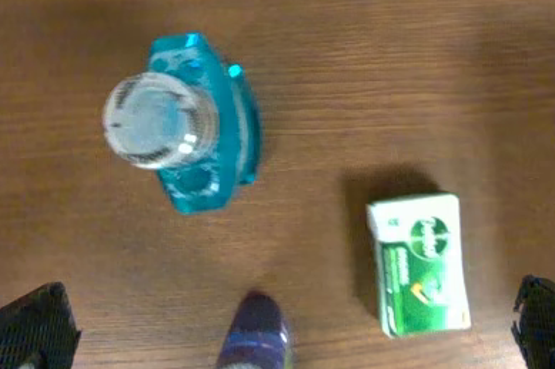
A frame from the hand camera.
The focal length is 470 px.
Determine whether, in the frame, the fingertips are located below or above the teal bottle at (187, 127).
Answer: below
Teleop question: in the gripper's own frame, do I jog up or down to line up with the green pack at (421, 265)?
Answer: down
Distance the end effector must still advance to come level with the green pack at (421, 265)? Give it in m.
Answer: 0.159
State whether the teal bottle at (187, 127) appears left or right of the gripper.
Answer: left
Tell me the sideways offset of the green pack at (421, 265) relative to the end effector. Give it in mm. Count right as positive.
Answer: 77
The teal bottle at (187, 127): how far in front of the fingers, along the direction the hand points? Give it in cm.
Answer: 6.3
